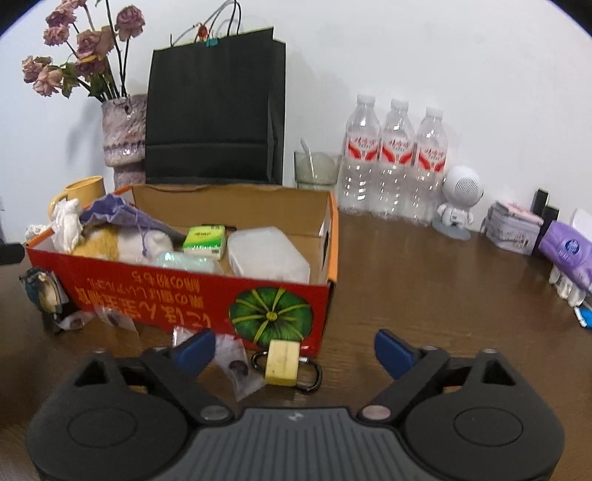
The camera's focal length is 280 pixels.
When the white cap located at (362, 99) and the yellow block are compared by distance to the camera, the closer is the yellow block.
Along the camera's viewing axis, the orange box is seven inches out.
